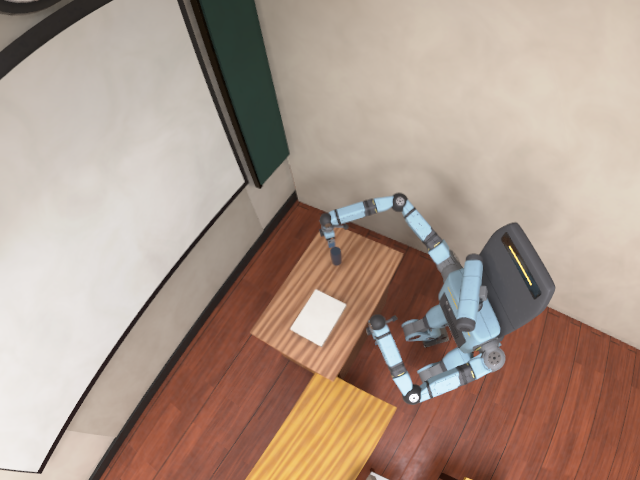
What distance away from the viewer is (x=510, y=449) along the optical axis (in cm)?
189.5

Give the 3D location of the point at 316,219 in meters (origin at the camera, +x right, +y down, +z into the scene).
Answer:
(-0.036, -0.212, 3.344)

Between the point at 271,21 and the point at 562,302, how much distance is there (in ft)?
10.784

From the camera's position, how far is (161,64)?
1.369m

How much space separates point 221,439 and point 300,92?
2.812 meters

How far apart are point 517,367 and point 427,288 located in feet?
3.620

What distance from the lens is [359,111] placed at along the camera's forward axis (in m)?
2.099

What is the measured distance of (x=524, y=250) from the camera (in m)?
1.145

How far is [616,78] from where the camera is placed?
93.8 cm

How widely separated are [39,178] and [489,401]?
3.260m

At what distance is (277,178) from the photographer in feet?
10.035

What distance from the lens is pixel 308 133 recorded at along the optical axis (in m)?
2.556

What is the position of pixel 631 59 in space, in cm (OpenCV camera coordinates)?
(142.9, -82.8, 81.5)

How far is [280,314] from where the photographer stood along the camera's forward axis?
197.4 centimetres

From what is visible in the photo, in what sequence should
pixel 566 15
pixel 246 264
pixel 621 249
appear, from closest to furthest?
pixel 566 15
pixel 621 249
pixel 246 264

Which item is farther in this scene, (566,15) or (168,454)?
(168,454)

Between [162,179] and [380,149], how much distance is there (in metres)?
1.508

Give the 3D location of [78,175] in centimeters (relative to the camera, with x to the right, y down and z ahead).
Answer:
(-115.0, -30.7, 122.2)

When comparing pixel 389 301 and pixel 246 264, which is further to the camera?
pixel 246 264

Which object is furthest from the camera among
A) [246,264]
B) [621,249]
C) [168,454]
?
[246,264]

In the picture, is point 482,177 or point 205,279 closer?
point 482,177

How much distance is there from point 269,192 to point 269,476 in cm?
238.3

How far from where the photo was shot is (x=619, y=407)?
1.801 metres
